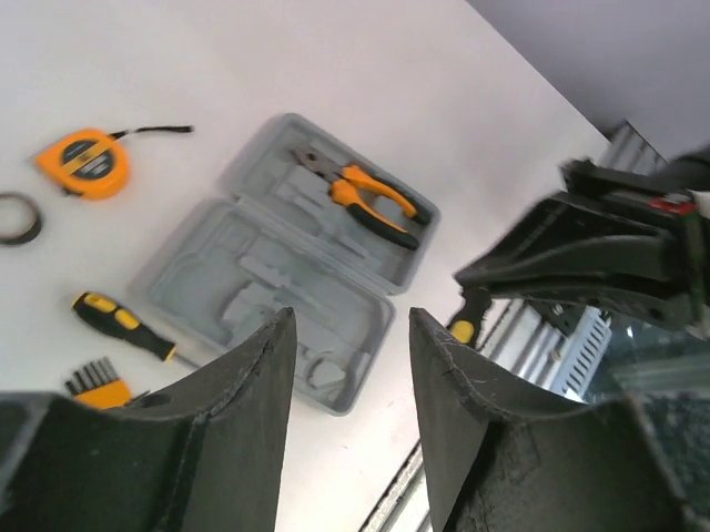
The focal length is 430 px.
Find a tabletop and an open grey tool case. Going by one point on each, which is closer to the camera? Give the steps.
Tabletop: at (366, 67), depth ≈ 54.3 cm
Open grey tool case: at (227, 267), depth ≈ 39.3 cm
Comparison: 39.3 < 54.3
Answer: open grey tool case
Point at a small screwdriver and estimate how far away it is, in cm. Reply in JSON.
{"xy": [123, 328], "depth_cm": 33.4}
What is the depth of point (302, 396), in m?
0.369
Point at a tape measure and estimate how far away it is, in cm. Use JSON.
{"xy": [84, 163], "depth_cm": 36.5}
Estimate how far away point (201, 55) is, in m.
0.465
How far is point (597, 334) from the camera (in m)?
0.524
